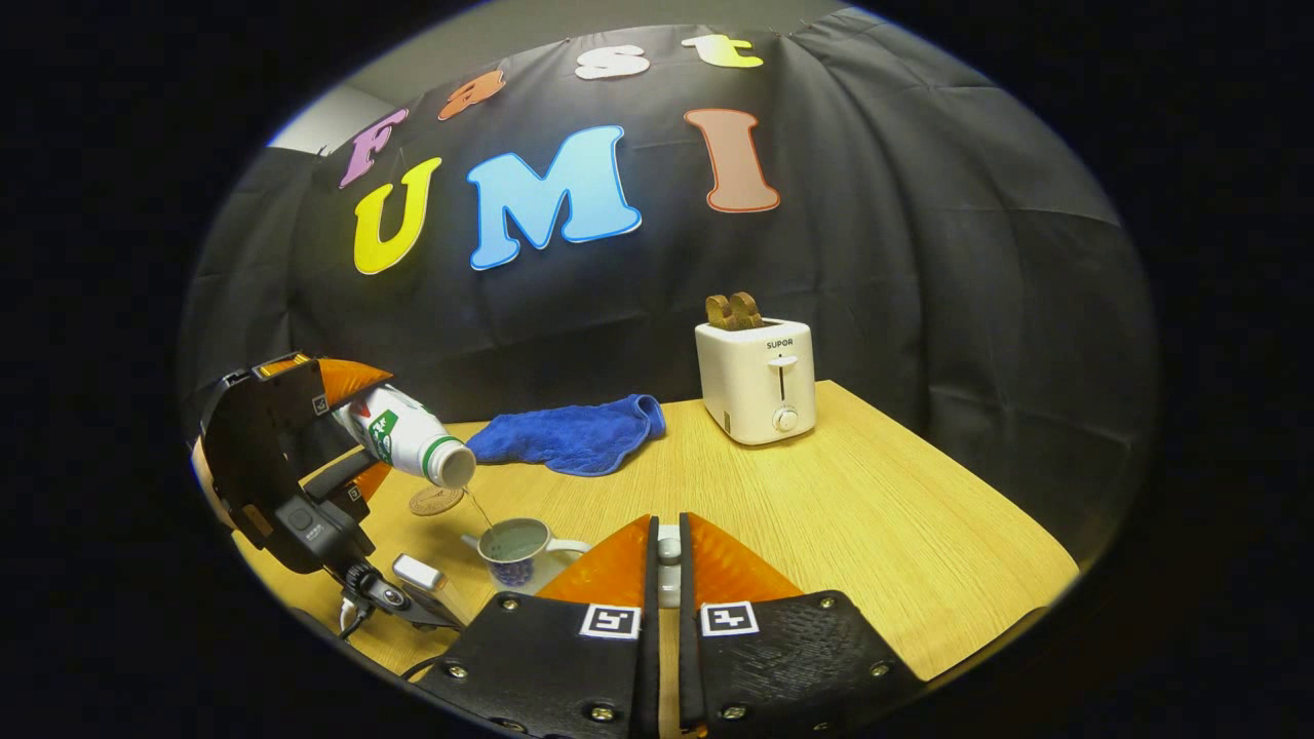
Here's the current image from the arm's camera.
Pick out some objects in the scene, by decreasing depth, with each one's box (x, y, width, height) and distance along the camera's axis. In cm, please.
- colorful wall letter: [684, 109, 96, 103]; 56.1 cm
- colorful wall letter: [467, 125, 175, 145]; 55.2 cm
- blue cloth: [466, 394, 200, 82]; 48.4 cm
- white toaster: [695, 317, 121, 128]; 39.0 cm
- round wooden coaster: [409, 487, 55, 29]; 34.3 cm
- white blue cup: [462, 518, 128, 76]; 19.5 cm

